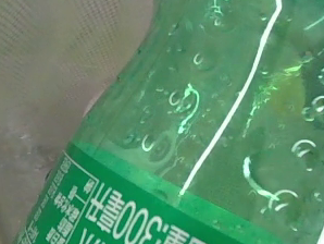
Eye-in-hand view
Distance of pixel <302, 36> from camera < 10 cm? yes
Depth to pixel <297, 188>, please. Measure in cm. 6
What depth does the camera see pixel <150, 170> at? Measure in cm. 6
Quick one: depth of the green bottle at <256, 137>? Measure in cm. 6
